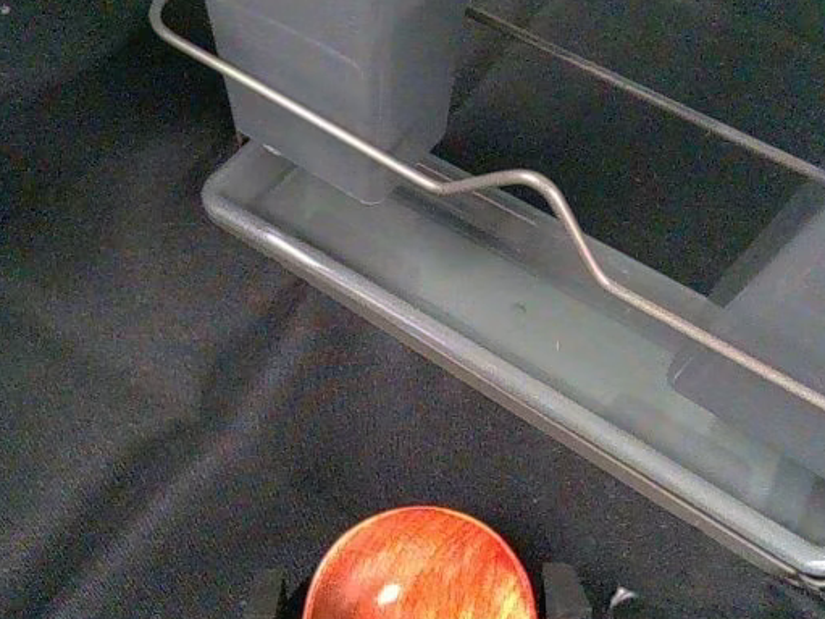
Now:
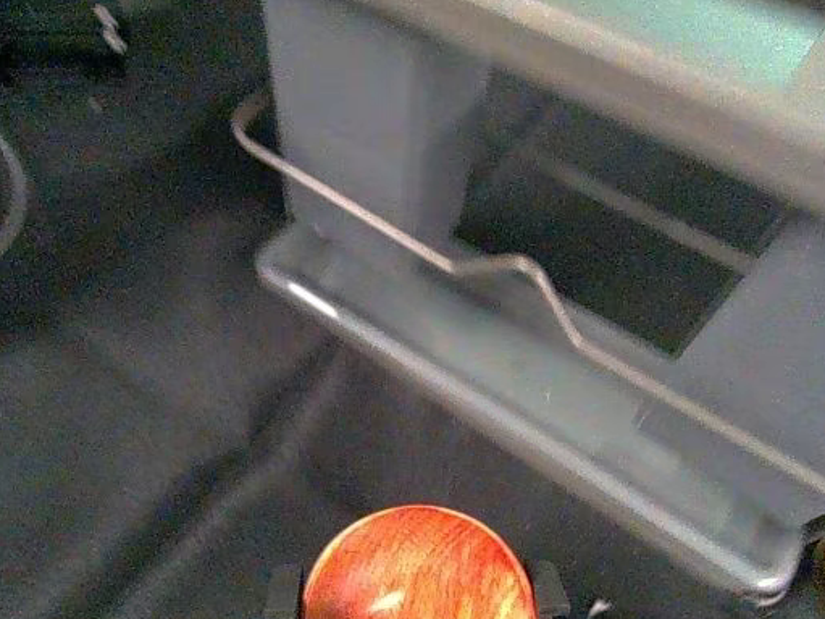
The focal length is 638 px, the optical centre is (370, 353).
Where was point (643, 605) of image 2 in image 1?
[672, 591]
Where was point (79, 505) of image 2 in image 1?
out of view
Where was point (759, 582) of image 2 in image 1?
[810, 562]
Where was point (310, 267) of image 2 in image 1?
[268, 198]
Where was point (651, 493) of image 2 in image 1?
[682, 459]
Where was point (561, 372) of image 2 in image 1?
[571, 315]
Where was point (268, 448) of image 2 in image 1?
[223, 418]
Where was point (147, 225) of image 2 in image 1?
[71, 152]
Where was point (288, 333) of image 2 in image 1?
[243, 278]
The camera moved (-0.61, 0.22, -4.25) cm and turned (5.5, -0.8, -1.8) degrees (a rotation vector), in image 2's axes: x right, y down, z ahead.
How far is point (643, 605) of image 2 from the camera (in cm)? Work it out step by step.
Same point in image 1: (672, 591)
Lens distortion: small
With the camera's turn undone = (672, 591) rotated by (-5.5, 0.8, 1.8) degrees = (687, 676)
Shift in y = 676 - 605 = 71 px
Pixels from centre = 676 - 353 = 323 px
Depth = (focal length * move down - pixels from centre * move ahead) / shift = (638 * 0.22 - 323 * (-4.25)) / 71 = (140.36 - (-1372.75)) / 71 = 1513.11 / 71 = 21.3 cm
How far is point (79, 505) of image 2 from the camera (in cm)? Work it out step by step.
Same point in image 1: out of view, so can't triangulate
Depth: about 22.8 cm
